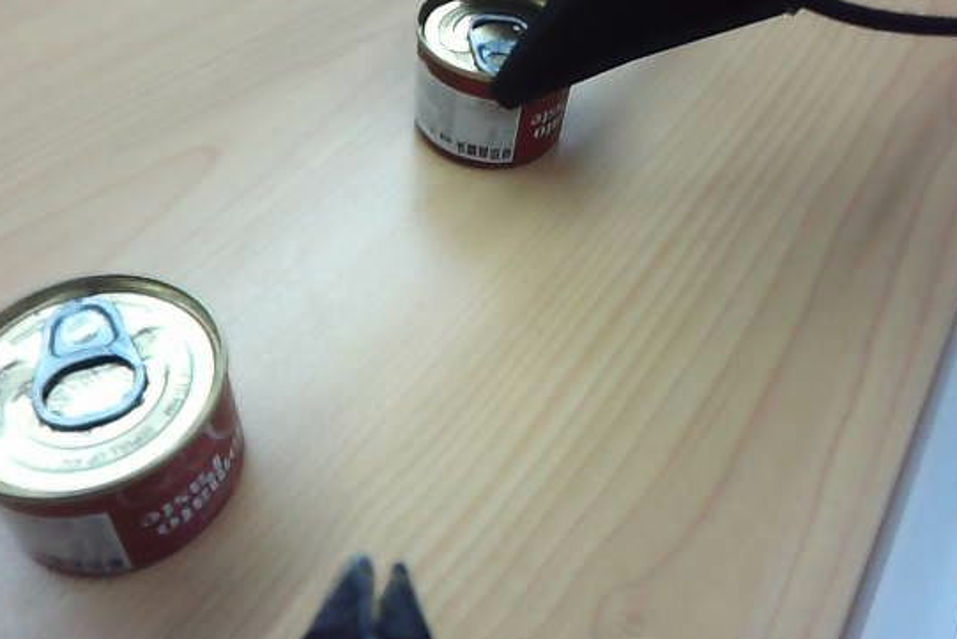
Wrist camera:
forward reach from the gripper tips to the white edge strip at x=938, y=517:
7.6 centimetres
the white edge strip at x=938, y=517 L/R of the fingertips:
right
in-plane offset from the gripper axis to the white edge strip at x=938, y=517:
right by 12.3 centimetres, down by 6.5 centimetres
